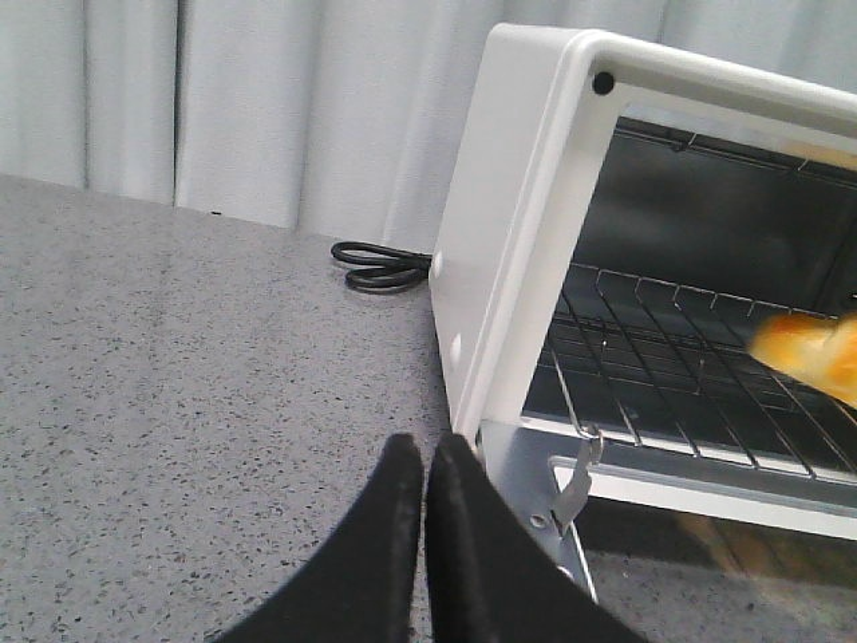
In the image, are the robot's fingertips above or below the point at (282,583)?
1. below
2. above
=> 2. above
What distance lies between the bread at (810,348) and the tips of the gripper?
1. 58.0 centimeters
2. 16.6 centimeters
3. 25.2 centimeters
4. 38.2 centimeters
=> 3. 25.2 centimeters
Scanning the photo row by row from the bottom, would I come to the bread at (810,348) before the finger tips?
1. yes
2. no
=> 2. no
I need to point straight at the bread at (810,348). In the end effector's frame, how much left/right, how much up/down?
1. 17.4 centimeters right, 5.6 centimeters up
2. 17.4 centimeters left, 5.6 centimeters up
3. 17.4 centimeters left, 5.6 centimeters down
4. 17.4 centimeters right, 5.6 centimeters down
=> 4. 17.4 centimeters right, 5.6 centimeters down
